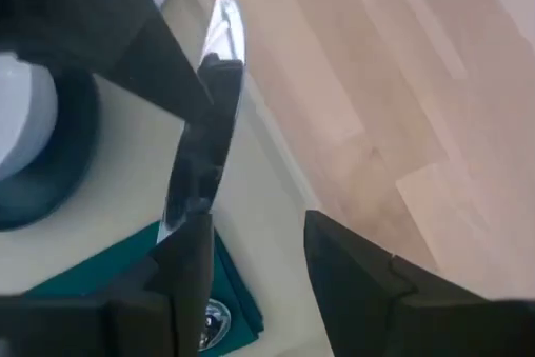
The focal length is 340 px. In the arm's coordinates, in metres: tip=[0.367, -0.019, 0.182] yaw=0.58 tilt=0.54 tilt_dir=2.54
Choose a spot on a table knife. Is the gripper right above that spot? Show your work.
Table knife: pixel (200, 147)
Spot straight below the gripper: (289, 218)
Offset right in the image ≈ -0.025 m
Offset up in the image ≈ 0.029 m
Image right, in the arm's axes = (cos(yaw), sin(yaw)) = (cos(0.58), sin(0.58)) = (0.836, 0.548)
Image up, in the arm's axes = (-sin(yaw), cos(yaw)) = (-0.548, 0.836)
Move = offset right × image right + offset up × image up = -0.025 × (0.836, 0.548) + 0.029 × (-0.548, 0.836) = (-0.037, 0.011) m
Target = tip + move = (0.367, -0.019) + (-0.037, 0.011) = (0.330, -0.008) m
Distance to move = √((-0.037)² + 0.011²) = 0.039 m
Lined up (within 0.02 m)? 0.039 ≥ 0.02, so no
